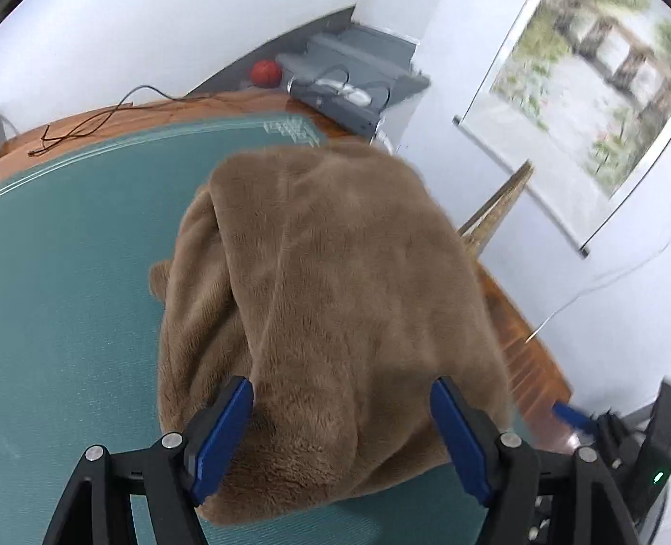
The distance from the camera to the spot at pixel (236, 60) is 145.2 cm.
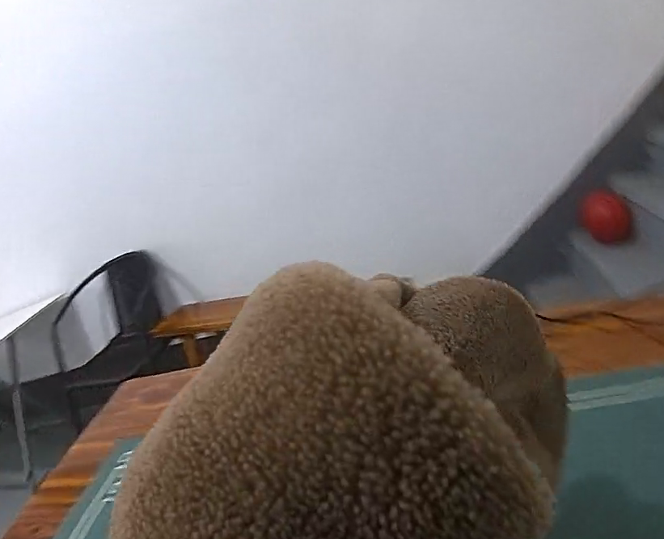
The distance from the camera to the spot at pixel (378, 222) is 184.2 cm.
